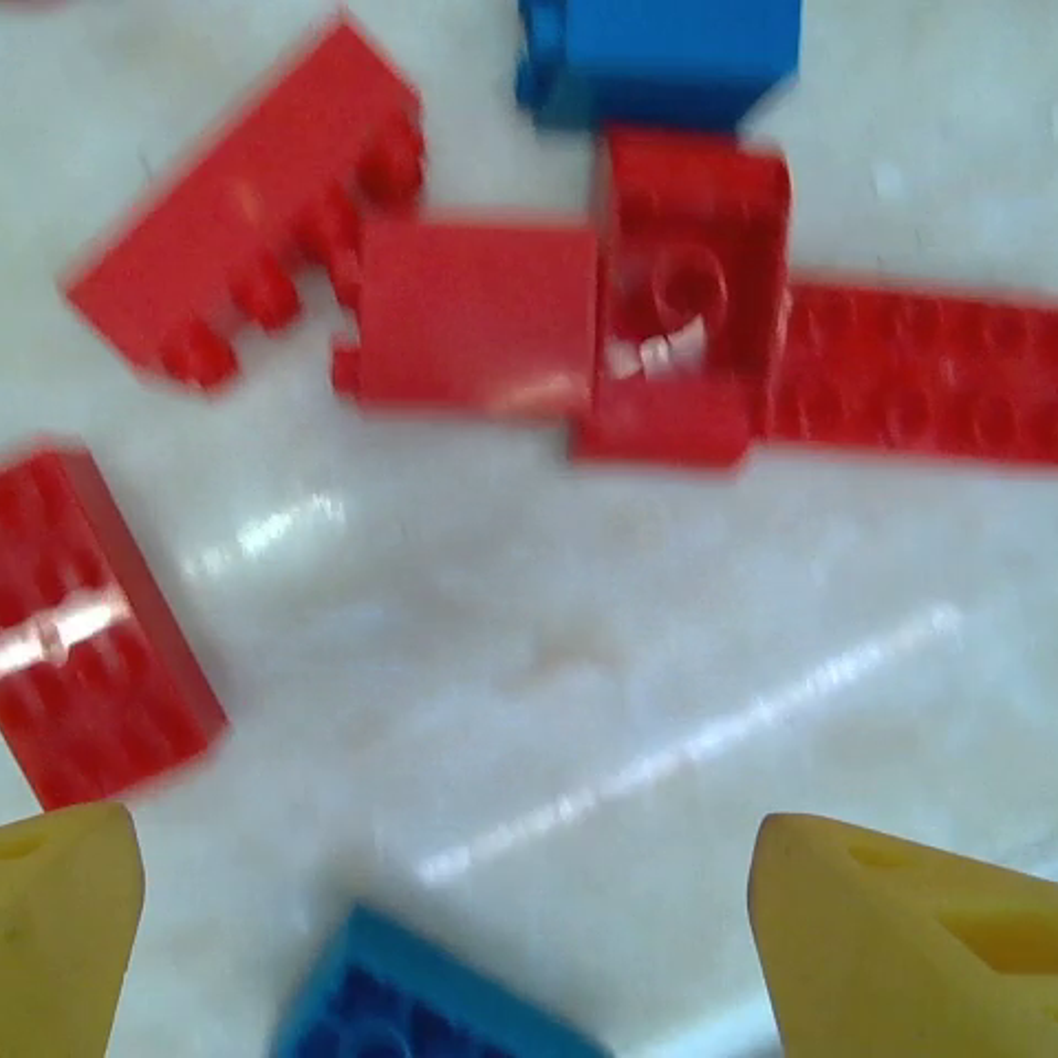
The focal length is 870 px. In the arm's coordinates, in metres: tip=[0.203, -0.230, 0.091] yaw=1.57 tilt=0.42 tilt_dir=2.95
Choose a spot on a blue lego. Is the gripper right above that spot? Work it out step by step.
Blue lego: pixel (677, 65)
Going straight down, the gripper lands at: (412, 689)
Error right in the picture ≈ 0.042 m
Error up in the picture ≈ 0.108 m
Picture right, in the arm's axes = (cos(yaw), sin(yaw)) = (cos(1.57), sin(1.57)) = (0.001, 1.000)
Picture up, in the arm's axes = (-sin(yaw), cos(yaw)) = (-1.000, 0.001)
Move = error right * picture right + error up * picture up = 0.042 * (0.001, 1.000) + 0.108 * (-1.000, 0.001) = (-0.108, 0.042) m
Target = tip + move = (0.203, -0.230) + (-0.108, 0.042) = (0.095, -0.188) m
Distance to move = sqrt((-0.108)^2 + 0.042^2) = 0.116 m
Lined up (within 0.02 m)? 0.116 >= 0.02, so no
